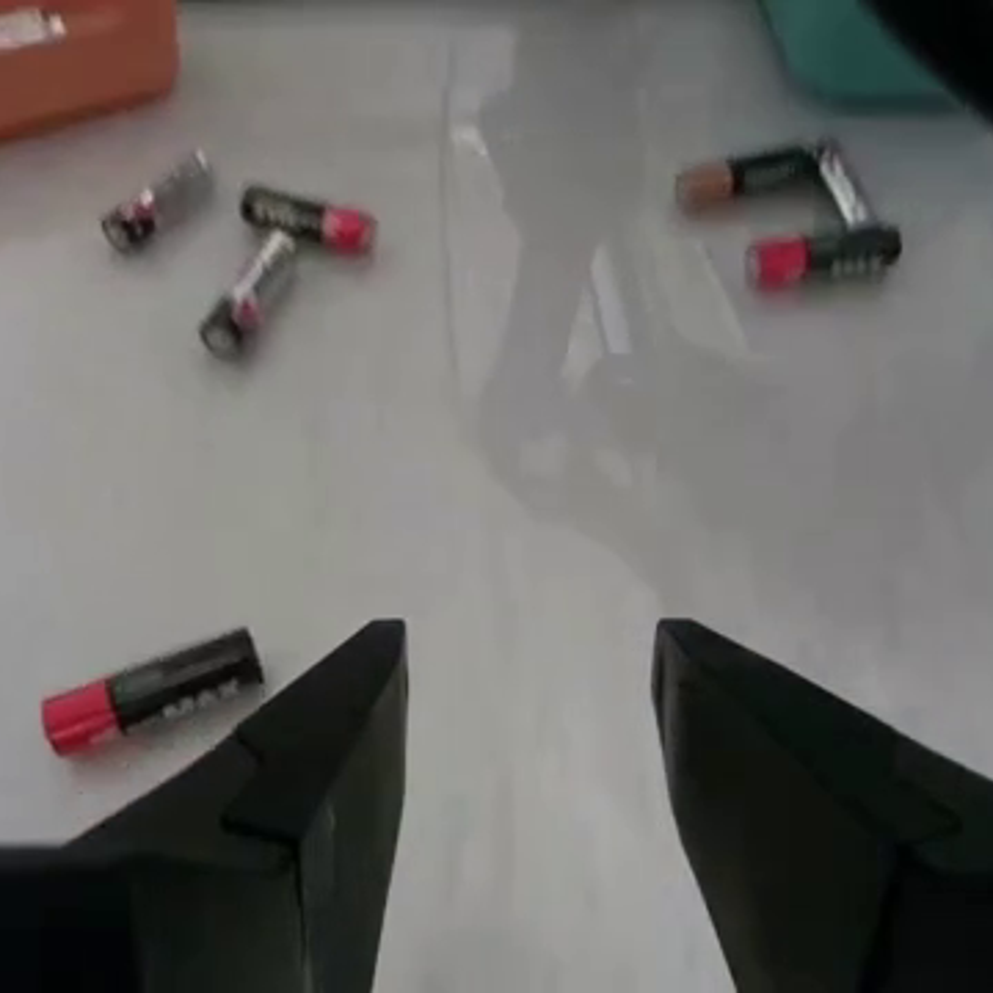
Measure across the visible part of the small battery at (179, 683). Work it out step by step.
Real size ≈ 4.9 cm
Edges: (45, 731), (255, 656)
Apparent size = √((255 - 45)² + (731 - 656)²) = 223 px
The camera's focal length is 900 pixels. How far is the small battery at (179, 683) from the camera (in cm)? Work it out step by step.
Depth = focal length × real size / apparent size = 900 × 4.9 / 223 = 19.8 cm
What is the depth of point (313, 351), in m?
0.29
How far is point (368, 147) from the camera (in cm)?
36.0
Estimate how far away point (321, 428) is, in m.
0.27
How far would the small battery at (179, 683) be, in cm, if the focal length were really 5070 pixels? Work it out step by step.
Depth = focal length × real size / apparent size = 5070 × 4.9 / 223 = 111.4 cm
